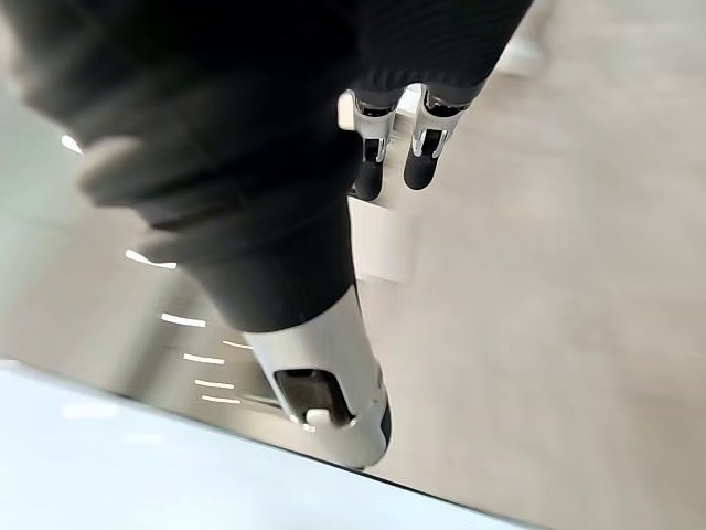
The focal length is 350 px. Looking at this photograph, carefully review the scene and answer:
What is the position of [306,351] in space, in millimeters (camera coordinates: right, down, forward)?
(-7, 17, 82)

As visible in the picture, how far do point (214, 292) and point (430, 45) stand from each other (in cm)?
6.7

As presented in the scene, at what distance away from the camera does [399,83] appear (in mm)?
83

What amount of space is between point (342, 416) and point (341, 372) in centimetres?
1.7

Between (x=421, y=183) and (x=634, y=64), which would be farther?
(x=634, y=64)

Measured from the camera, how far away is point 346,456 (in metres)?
0.114

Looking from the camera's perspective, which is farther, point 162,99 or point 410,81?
point 410,81

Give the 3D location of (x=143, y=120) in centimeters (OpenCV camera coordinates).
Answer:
(-2.6, -2.2, 4.8)

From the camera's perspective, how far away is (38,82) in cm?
4.6

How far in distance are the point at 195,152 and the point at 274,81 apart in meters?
0.015

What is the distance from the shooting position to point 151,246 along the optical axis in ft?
0.213

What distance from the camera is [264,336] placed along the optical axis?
7.8 centimetres

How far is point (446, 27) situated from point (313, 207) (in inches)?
1.75

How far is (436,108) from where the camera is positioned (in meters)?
0.138

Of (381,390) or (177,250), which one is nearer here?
(177,250)

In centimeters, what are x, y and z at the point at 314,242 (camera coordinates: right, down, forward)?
(-0.4, -0.7, 6.8)

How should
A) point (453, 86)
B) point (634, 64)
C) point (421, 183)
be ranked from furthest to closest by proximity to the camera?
1. point (634, 64)
2. point (421, 183)
3. point (453, 86)

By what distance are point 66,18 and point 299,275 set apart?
0.158ft

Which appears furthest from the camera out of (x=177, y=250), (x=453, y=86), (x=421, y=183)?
(x=421, y=183)

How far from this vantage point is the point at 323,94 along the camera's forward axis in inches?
2.22

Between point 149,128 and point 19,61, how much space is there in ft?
0.057

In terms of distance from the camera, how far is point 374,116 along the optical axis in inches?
5.93

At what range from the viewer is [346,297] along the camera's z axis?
84mm
